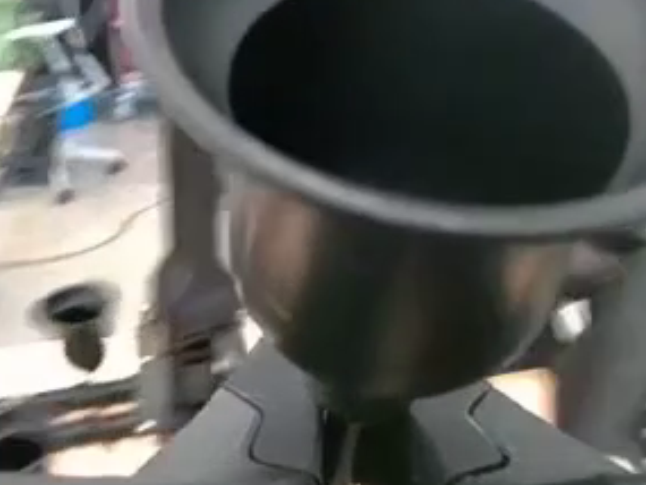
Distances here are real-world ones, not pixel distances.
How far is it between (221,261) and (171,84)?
59.1 centimetres

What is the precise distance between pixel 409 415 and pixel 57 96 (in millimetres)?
3435

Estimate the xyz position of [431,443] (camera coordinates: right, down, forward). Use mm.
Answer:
(10, 18, 68)

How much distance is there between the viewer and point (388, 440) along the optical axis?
8.2 cm

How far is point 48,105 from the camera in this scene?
3.207 metres

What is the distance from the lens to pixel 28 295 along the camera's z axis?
252.8 cm

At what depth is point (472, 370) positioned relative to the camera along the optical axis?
2.67 inches

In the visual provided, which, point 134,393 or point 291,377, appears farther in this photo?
point 134,393

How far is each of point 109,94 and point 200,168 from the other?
3482 mm

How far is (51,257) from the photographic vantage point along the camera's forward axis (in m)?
2.762

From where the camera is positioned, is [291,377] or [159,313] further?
[159,313]

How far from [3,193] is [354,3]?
140.02 inches

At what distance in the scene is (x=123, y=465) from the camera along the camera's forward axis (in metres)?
0.682

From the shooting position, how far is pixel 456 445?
0.066m

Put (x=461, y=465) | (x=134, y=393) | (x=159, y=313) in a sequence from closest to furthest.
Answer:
1. (x=461, y=465)
2. (x=159, y=313)
3. (x=134, y=393)

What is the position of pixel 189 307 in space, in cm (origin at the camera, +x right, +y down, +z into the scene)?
(-11.8, 5.6, 64.1)

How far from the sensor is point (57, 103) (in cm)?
322.6
